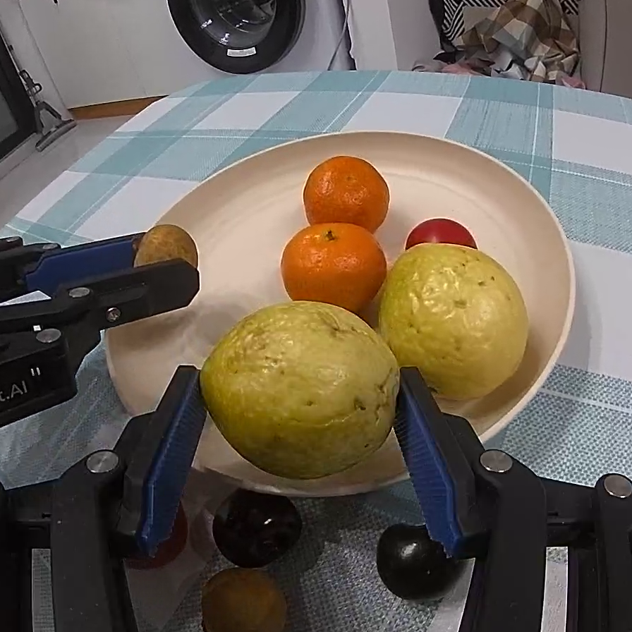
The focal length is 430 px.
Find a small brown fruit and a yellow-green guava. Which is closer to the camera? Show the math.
Small brown fruit: at (166, 248), depth ≈ 17.2 cm
Yellow-green guava: at (454, 322), depth ≈ 11.7 cm
Compare the depths: 11.7 < 17.2
Closer to the camera: yellow-green guava
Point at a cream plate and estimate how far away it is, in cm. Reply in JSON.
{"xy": [525, 202], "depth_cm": 17.6}
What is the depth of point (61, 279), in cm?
16.6
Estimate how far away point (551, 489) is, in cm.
6.5
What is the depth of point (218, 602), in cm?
9.2
